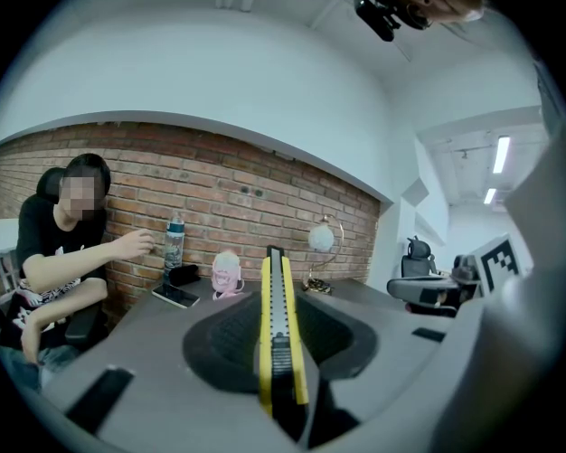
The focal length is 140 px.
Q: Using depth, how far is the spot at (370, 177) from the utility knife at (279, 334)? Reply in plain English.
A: The distance from the spot at (370, 177) to the utility knife at (279, 334) is 0.991 m.
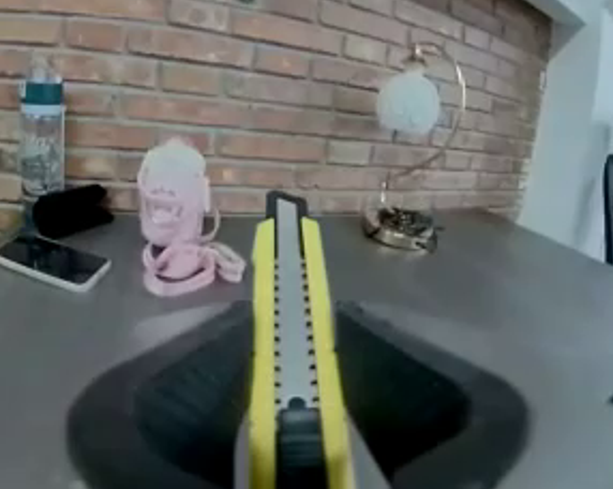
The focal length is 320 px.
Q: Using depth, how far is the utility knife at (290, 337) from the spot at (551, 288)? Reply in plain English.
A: The distance from the utility knife at (290, 337) to the spot at (551, 288) is 0.611 m.
